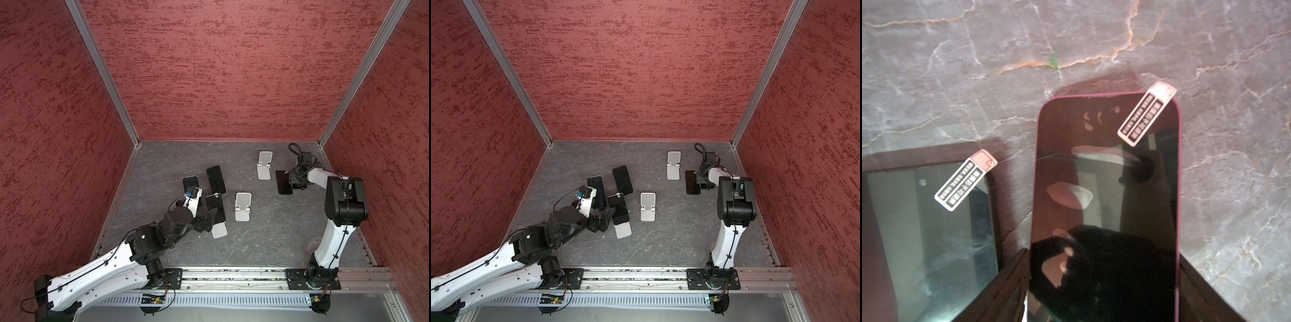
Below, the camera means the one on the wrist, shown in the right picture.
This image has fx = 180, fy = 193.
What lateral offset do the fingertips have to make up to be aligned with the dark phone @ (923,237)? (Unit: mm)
From here, 79 millimeters to the left.
